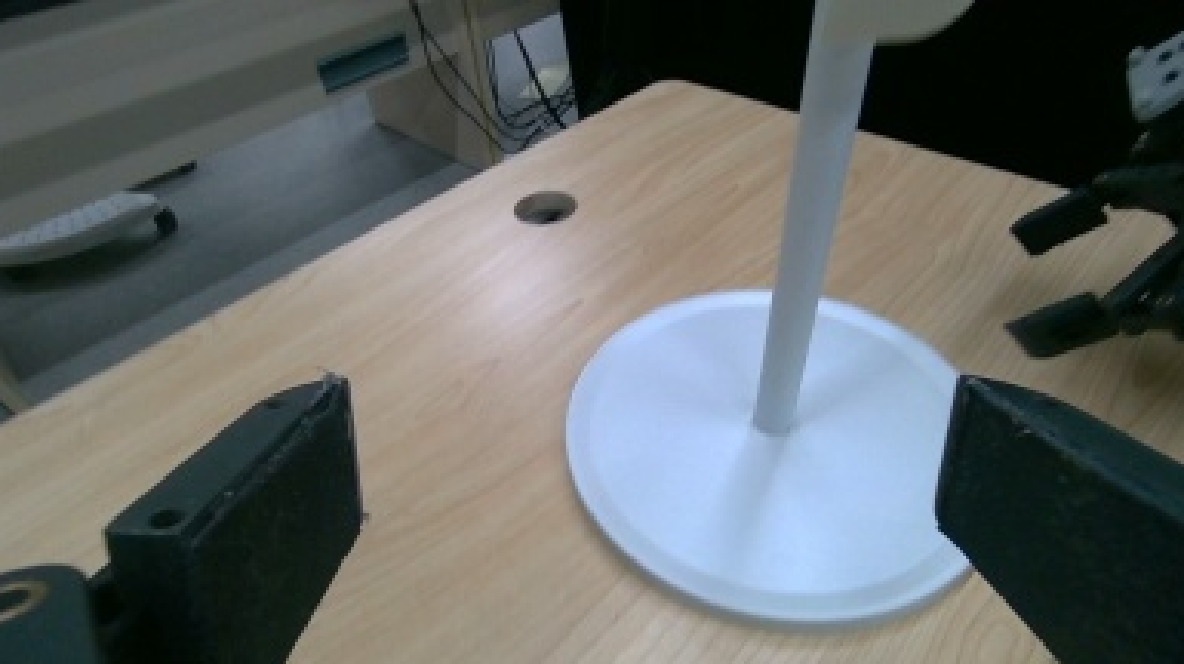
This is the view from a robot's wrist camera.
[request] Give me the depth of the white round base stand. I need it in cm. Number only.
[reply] 29.7
